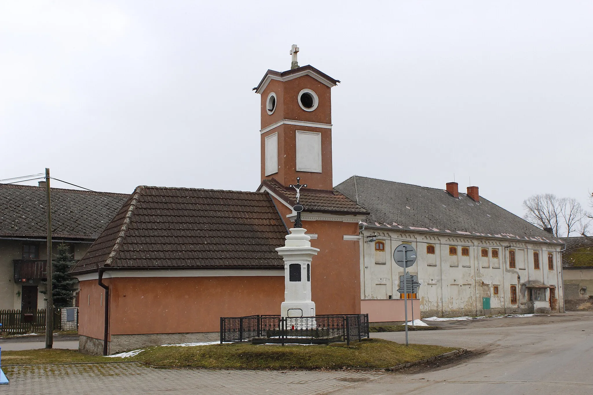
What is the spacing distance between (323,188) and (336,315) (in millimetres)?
8729

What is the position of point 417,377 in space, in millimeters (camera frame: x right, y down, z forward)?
(2492, 3697, 12195)

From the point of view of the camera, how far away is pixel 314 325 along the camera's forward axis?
1597 cm

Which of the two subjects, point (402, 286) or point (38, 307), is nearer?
point (402, 286)

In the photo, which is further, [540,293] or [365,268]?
[540,293]

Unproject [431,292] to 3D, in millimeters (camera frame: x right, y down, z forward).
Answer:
(8797, 6223, 38625)

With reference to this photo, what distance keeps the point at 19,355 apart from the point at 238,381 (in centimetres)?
1069

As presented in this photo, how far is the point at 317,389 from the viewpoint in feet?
34.7

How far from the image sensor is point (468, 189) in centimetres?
5062

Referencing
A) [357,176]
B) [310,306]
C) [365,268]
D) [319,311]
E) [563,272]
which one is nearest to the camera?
[310,306]

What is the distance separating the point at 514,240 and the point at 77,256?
105ft

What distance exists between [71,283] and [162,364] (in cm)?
2313

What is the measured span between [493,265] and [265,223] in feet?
92.2

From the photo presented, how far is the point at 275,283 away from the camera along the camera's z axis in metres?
19.9

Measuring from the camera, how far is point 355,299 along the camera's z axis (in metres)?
21.7

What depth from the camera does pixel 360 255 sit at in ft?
113

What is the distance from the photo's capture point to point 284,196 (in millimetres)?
21547

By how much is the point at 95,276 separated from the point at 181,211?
354 centimetres

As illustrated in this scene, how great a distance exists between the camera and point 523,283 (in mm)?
46719

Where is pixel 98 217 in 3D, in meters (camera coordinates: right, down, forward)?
(-13.28, 1.36, 39.75)

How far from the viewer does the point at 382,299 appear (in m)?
29.8

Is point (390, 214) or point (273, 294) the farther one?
point (390, 214)

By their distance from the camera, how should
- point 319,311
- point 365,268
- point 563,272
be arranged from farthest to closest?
point 563,272 → point 365,268 → point 319,311
